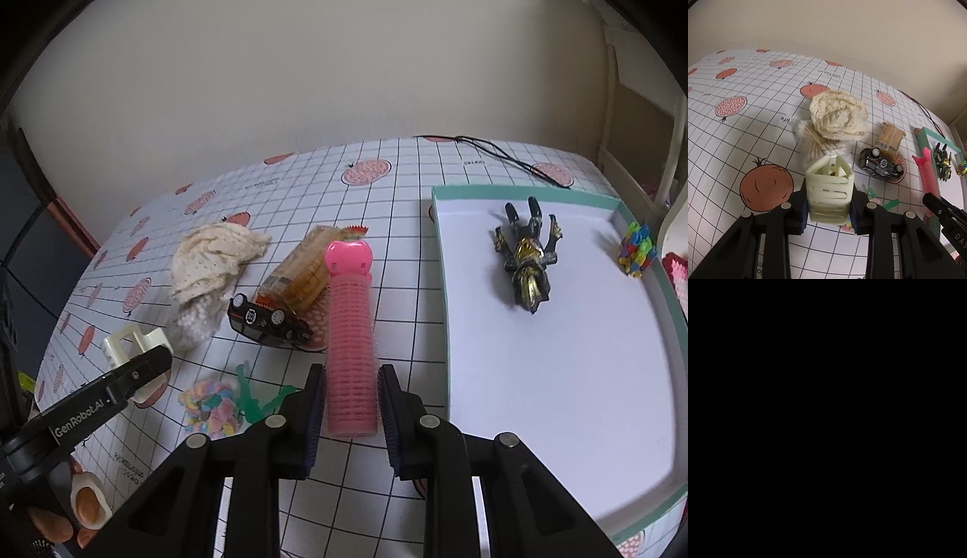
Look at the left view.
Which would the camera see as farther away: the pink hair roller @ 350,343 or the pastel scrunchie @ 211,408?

the pastel scrunchie

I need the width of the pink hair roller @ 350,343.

2.2 centimeters

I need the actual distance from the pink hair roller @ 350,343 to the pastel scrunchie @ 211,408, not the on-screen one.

10.9 centimeters

